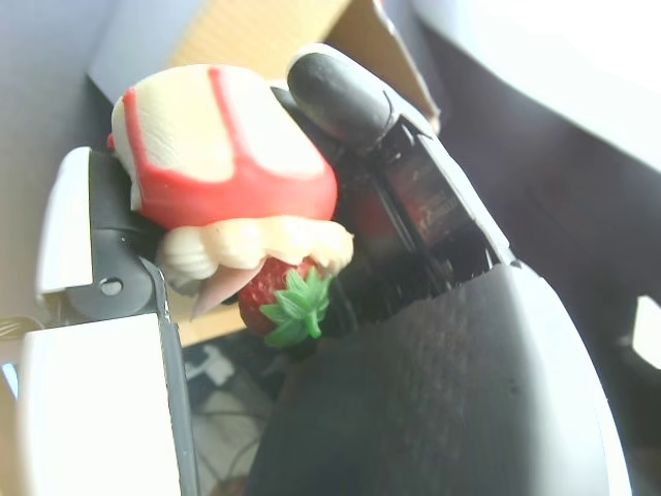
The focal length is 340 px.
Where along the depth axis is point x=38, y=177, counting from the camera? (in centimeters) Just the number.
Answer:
26.9
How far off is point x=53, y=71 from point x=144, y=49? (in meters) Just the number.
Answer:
0.078
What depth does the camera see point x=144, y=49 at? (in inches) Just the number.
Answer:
8.3
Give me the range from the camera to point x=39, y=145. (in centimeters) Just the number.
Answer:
25.4
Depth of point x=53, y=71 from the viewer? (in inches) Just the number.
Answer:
9.0
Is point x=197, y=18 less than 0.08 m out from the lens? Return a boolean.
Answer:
False
